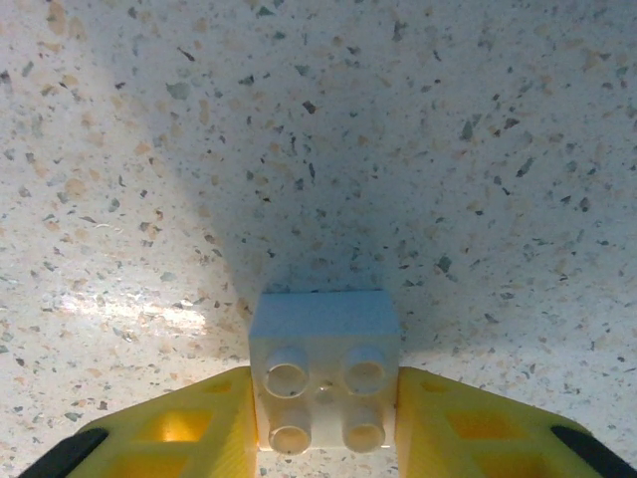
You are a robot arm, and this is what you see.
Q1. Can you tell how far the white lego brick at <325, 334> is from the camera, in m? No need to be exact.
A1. 0.08 m.

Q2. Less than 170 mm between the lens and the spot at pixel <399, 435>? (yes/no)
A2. yes

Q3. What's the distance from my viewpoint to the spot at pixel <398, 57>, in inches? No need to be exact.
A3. Its depth is about 3 in.

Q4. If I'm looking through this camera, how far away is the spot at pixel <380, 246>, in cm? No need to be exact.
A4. 9 cm.

